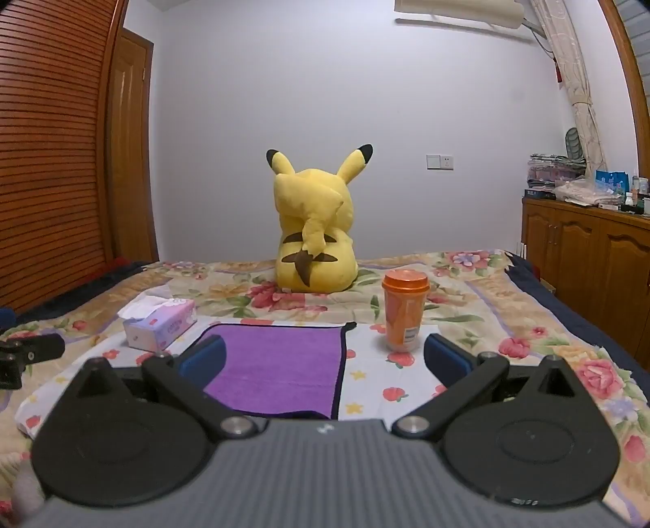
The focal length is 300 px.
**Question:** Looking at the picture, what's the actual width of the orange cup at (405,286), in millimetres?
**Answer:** Around 66 millimetres across.

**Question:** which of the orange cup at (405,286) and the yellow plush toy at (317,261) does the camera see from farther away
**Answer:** The yellow plush toy is deeper.

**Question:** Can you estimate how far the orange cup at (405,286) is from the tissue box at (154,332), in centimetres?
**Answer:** Close to 45.9 centimetres.

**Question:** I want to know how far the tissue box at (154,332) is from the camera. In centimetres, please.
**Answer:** It's roughly 48.7 centimetres from the lens.

